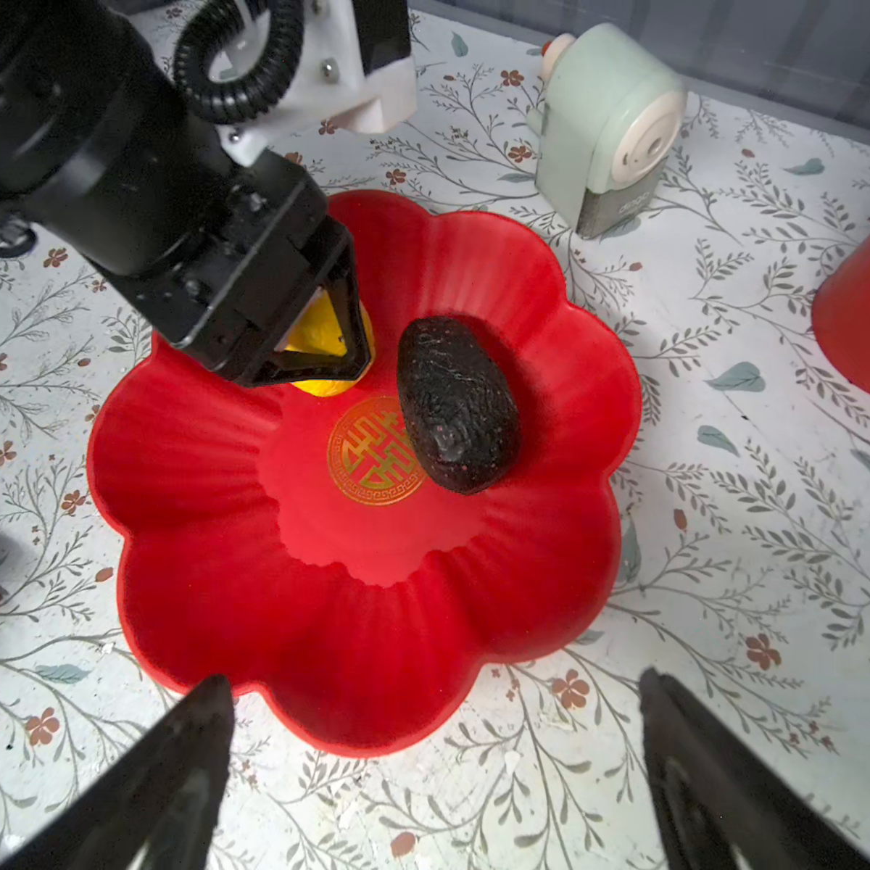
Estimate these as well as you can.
> How wide is the pale green sharpener, so I know how far to open the claw?
A. 25 mm
B. 130 mm
C. 75 mm
D. 43 mm
C. 75 mm
> Looking at the dark bumpy oval fruit at (453, 388), how wide is it?
A. 32 mm
B. 50 mm
B. 50 mm
> Please estimate the real-world length of the dark bumpy oval fruit at (453, 388), taking its longest visible dimension.
A. 183 mm
B. 847 mm
C. 85 mm
D. 393 mm
C. 85 mm
